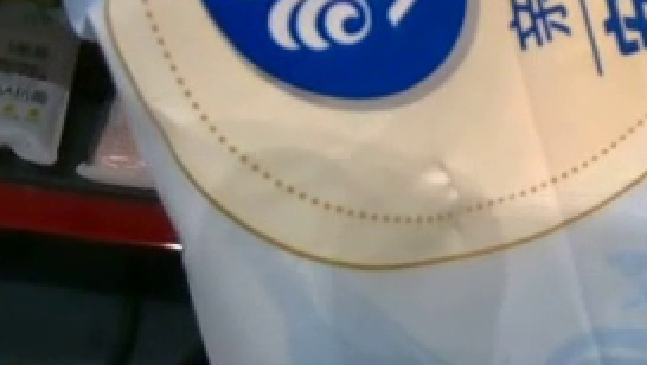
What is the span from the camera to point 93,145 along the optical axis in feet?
2.407

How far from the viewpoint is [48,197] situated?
734 mm

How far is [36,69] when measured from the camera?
0.740 m

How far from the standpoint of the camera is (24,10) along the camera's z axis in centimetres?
78.2

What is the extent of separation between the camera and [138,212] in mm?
738

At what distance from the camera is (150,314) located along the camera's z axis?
1111 millimetres

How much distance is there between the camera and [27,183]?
72.8 cm

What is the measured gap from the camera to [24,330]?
1.105 meters
